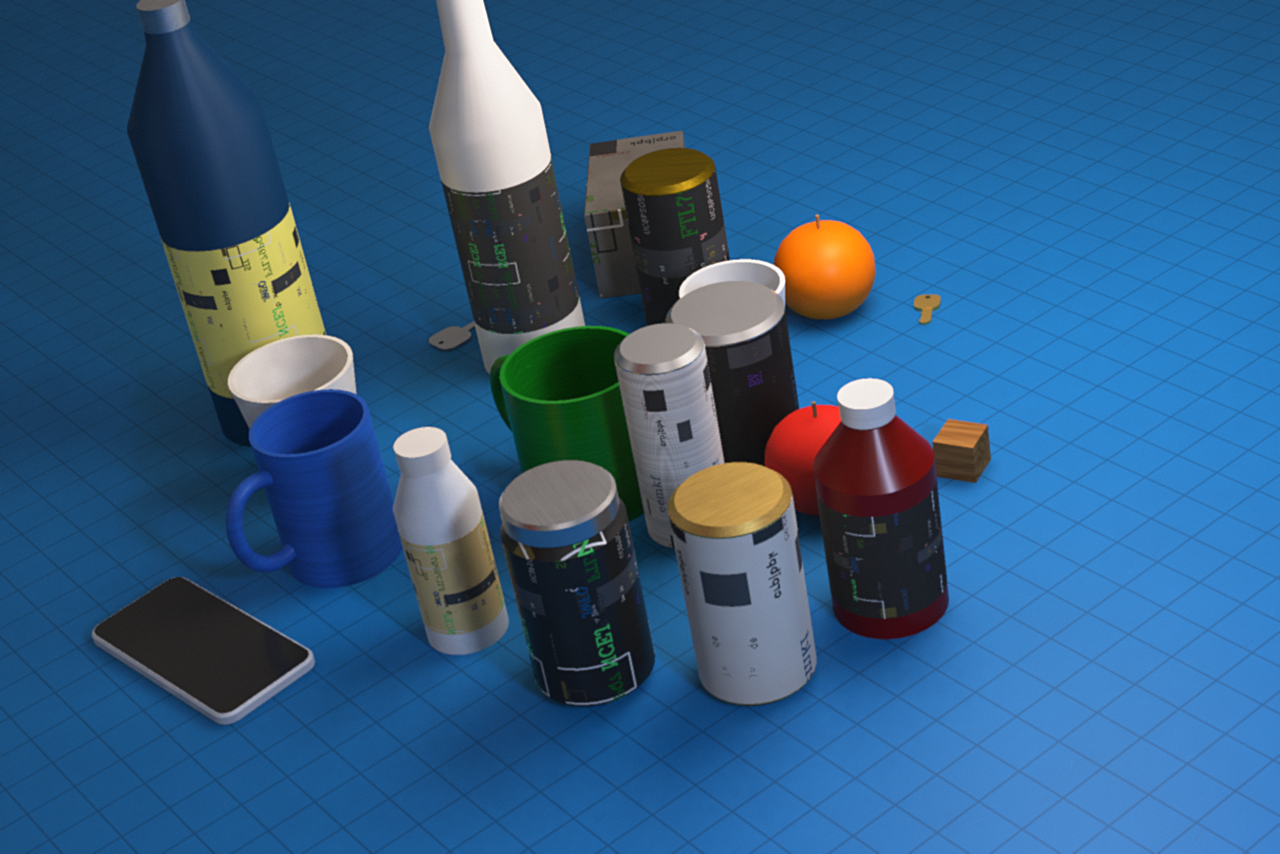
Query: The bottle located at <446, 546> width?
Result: Around 0.05 metres.
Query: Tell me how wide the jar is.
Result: Around 0.07 metres.
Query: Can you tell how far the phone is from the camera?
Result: Around 1.28 metres.
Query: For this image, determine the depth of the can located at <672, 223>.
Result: Around 1.45 metres.
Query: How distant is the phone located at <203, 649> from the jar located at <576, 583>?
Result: Around 0.27 metres.
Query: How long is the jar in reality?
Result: Around 0.14 metres.
